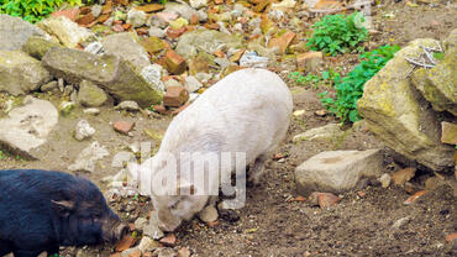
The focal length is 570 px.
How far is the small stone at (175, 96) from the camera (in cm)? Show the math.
Endpoints: (163, 96), (189, 96)
Real span: about 34.7 cm
Span in the image = 189 - 163 = 26 px
Depth = focal length * real span / span in the image = 570 * 34.7 / 26 = 760.7 cm
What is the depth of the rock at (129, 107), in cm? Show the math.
Endpoints: (115, 106), (141, 109)
Real span: about 34.1 cm
Span in the image = sqrt((141 - 115)^2 + (109 - 106)^2) = 26 px
Depth = focal length * real span / span in the image = 570 * 34.1 / 26 = 747.6 cm
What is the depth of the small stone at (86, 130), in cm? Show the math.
Endpoints: (82, 119), (82, 140)
Real span: about 26.8 cm
Span in the image = 140 - 119 = 21 px
Depth = focal length * real span / span in the image = 570 * 26.8 / 21 = 727.4 cm
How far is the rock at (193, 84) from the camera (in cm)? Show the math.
Endpoints: (184, 84), (202, 84)
Real span: about 25.9 cm
Span in the image = 202 - 184 = 18 px
Depth = focal length * real span / span in the image = 570 * 25.9 / 18 = 820.2 cm
